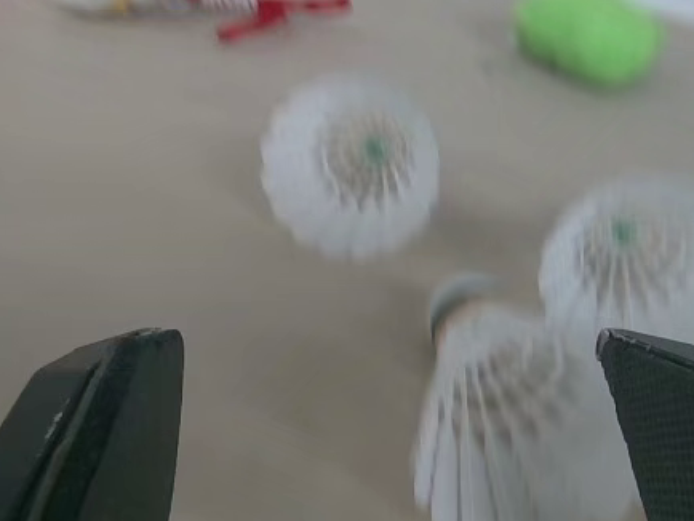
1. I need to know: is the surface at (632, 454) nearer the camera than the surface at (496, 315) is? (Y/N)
Y
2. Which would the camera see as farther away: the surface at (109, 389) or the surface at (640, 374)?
the surface at (640, 374)
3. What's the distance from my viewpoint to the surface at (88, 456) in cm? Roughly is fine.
approximately 6 cm
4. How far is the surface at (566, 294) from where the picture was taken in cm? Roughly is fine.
approximately 20 cm
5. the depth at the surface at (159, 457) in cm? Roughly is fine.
approximately 8 cm
